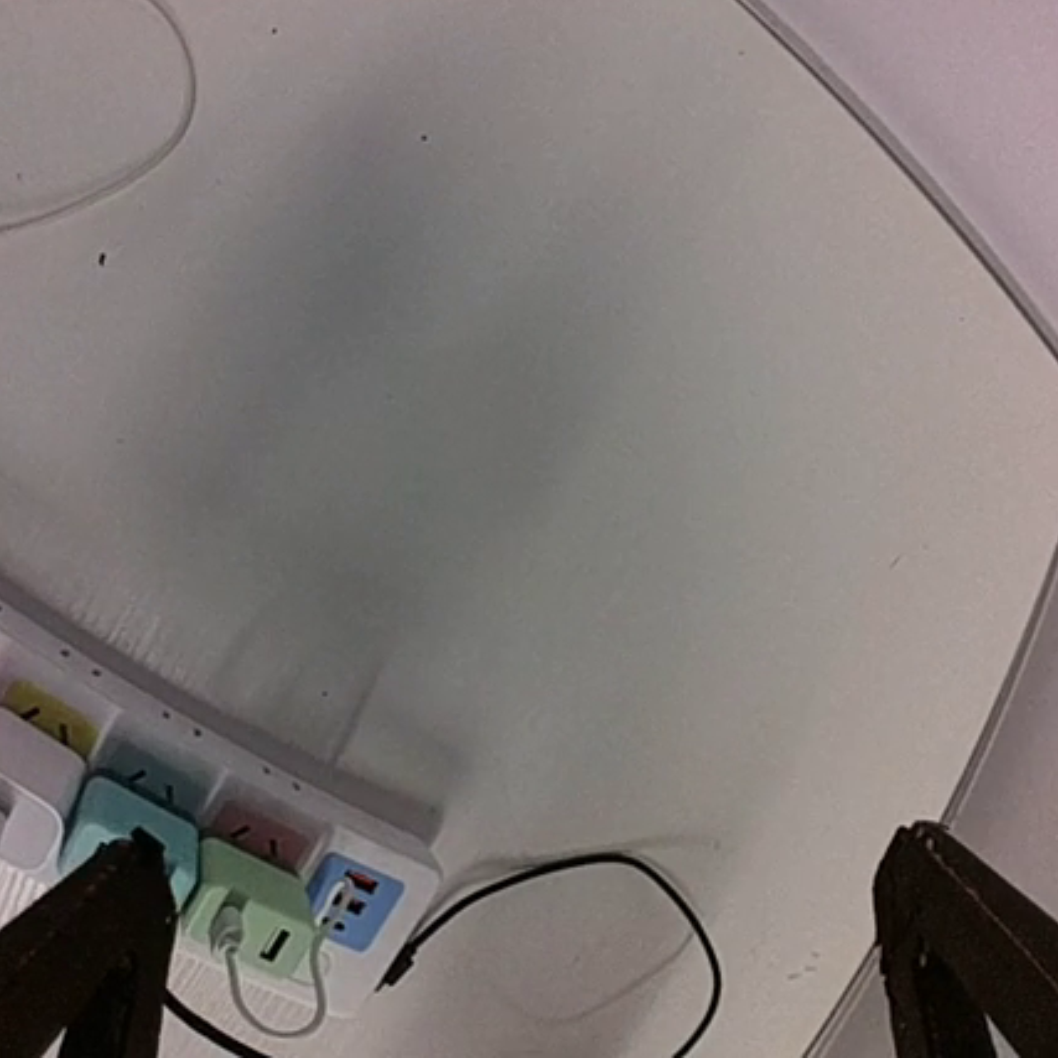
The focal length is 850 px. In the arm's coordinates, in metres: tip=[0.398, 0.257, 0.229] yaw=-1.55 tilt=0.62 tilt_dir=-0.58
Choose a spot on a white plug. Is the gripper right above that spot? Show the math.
White plug: at (11, 771)
Where the gripper would land: (287, 632)
Gap right in the picture ≈ -0.094 m
Gap up in the picture ≈ -0.030 m
Picture right, in the arm's axes = (cos(yaw), sin(yaw)) = (cos(-1.55), sin(-1.55)) = (0.021, -1.000)
Picture up, in the arm's axes = (-sin(yaw), cos(yaw)) = (1.000, 0.021)
Move = gap right * picture right + gap up * picture up = -0.094 * (0.021, -1.000) + (-0.030) * (1.000, 0.021) = (-0.032, 0.093) m
Target = tip + move = (0.398, 0.257) + (-0.032, 0.093) = (0.366, 0.350) m
Length of the move = sqrt((-0.032)^2 + 0.093^2) = 0.098 m
Lined up (within 0.02 m)? 0.098 >= 0.02, so no
